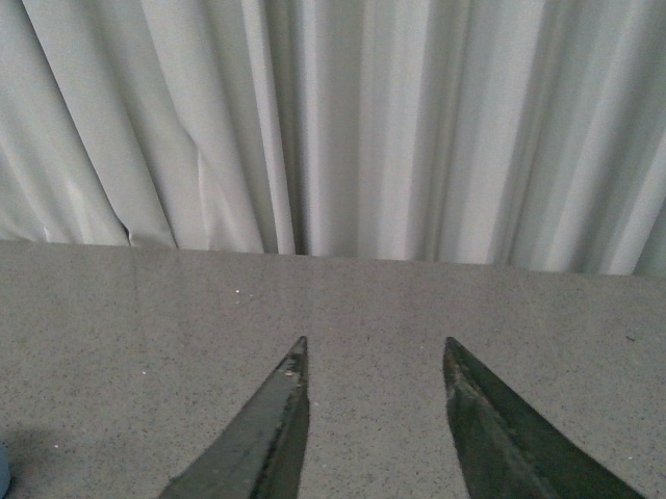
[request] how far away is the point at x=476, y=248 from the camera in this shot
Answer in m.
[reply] around 0.68 m
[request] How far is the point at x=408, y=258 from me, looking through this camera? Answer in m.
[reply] around 0.71 m
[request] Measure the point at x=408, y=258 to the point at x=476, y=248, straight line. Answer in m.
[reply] around 0.11 m
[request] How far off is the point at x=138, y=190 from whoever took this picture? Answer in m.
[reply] around 0.65 m
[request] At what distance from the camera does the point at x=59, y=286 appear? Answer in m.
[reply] around 0.62 m
